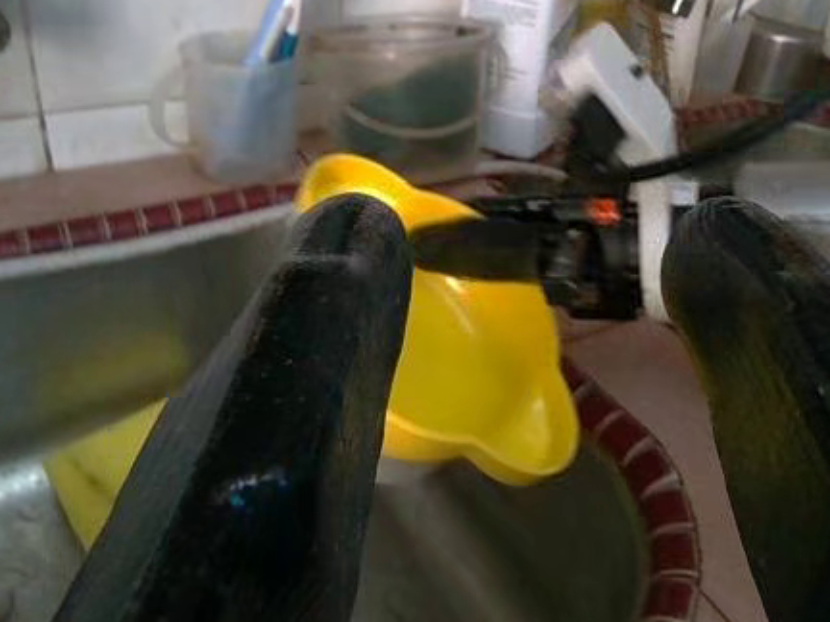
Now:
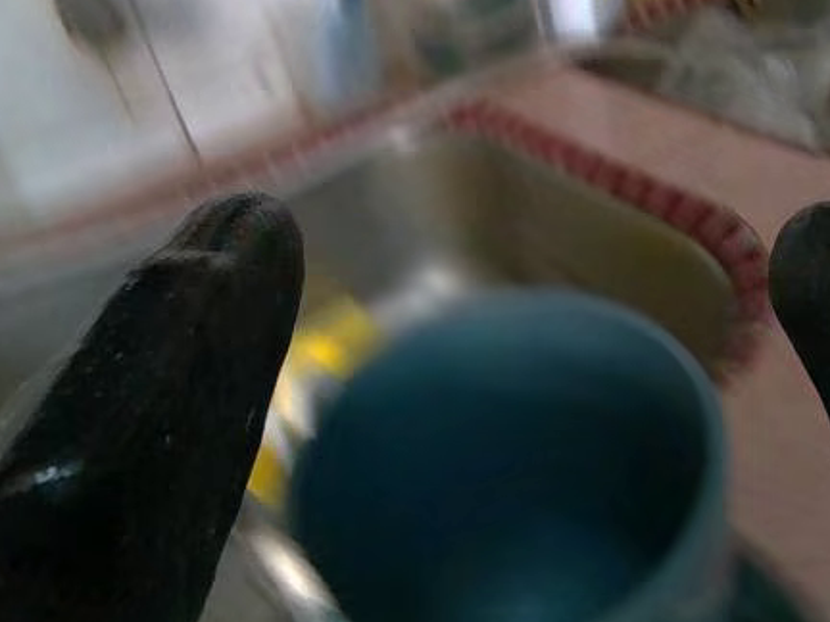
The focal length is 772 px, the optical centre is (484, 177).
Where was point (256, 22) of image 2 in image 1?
[166, 45]
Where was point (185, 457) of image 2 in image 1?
on the gripper
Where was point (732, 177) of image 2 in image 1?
[661, 391]
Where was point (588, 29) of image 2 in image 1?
[523, 148]
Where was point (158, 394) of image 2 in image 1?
on the gripper
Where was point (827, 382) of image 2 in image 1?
on the gripper
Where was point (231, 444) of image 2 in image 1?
on the gripper
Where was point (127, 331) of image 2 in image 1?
on the gripper
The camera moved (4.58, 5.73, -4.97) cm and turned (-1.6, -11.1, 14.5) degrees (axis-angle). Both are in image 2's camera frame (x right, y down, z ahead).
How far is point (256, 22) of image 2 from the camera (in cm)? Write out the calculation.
Match in image 1: (166, 45)
Lens distortion: small
Corrected for the turn = (166, 45) rotated by (1.6, 11.1, -14.5) degrees = (304, 93)
Disparity in y = 93 - 22 = 71 px
Pixels from centre = 93 - 177 = -84 px
Depth = (focal length * move down - pixels from centre * move ahead) / disparity = (772 * 5.73 - (-84) * (-4.97)) / 71 = (4423.56 - 417.48) / 71 = 4006.08 / 71 = 56.4 cm
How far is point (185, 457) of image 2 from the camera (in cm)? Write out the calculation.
Match in image 1: it moves with the camera, so can't triangulate
Depth by eye: about 6.7 cm
